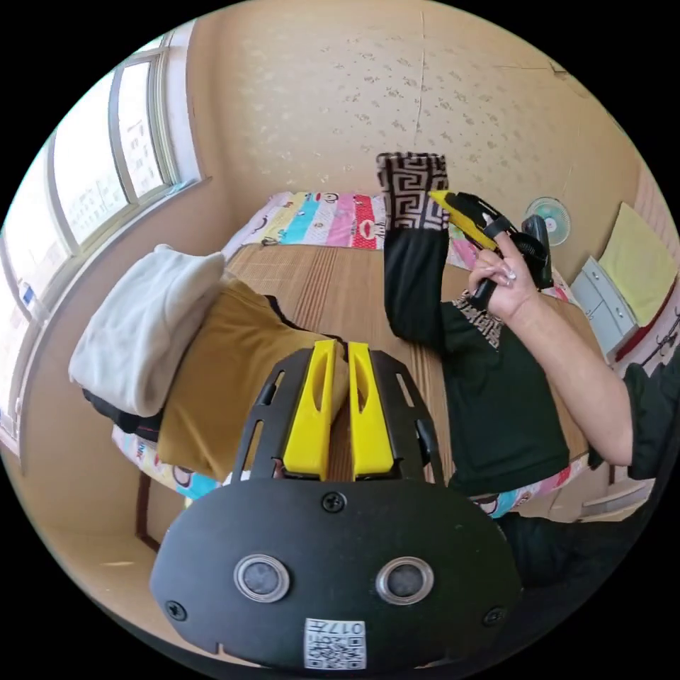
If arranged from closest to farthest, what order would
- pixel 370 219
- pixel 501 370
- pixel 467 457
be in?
1. pixel 467 457
2. pixel 501 370
3. pixel 370 219

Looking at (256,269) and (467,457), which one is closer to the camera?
(467,457)

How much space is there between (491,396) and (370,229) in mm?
863

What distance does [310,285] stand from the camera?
0.625 m

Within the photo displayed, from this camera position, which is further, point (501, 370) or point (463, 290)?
point (463, 290)

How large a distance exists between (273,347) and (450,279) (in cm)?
70.3

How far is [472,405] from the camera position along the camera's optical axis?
418mm

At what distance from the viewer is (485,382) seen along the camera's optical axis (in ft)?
1.493

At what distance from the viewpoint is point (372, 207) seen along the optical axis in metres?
1.031

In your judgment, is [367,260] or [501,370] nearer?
[501,370]

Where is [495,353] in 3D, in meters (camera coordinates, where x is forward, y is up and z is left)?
(0.506, -0.021, -0.462)

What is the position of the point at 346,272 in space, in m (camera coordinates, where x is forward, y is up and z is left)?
(0.668, 0.260, -0.009)

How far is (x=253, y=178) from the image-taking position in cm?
106.4

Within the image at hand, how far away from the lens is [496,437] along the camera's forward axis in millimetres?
372

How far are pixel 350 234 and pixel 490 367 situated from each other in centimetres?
77.2

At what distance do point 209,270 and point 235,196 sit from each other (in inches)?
62.92

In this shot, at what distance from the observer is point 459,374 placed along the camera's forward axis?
46.4 centimetres

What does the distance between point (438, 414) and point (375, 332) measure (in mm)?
262

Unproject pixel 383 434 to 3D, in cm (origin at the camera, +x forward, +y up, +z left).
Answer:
(7.2, -3.4, -1.5)

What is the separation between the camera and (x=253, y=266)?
0.679m

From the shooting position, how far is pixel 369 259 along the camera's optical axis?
0.717 metres

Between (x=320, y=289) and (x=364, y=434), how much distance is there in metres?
0.592

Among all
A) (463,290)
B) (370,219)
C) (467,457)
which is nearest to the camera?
(467,457)
